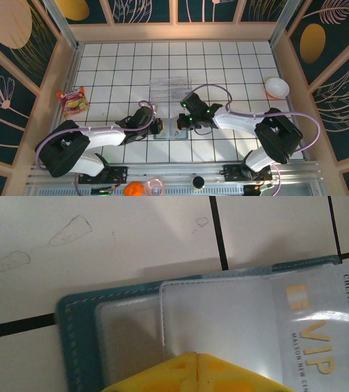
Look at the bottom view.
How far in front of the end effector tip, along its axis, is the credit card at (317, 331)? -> Around 0.024 m to go.
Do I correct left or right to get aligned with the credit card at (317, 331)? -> My answer: right.
